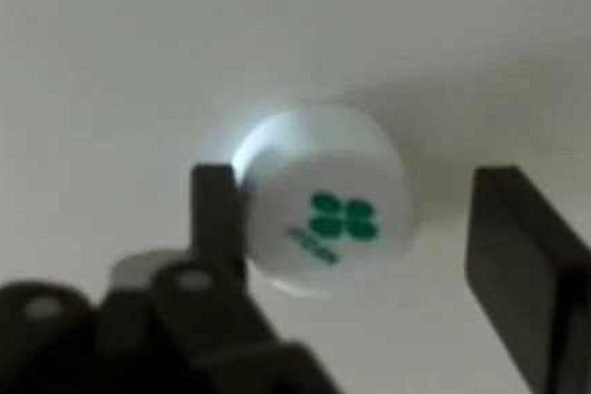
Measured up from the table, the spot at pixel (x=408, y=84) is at 0.0 centimeters.
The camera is 15.5 centimeters above the table.
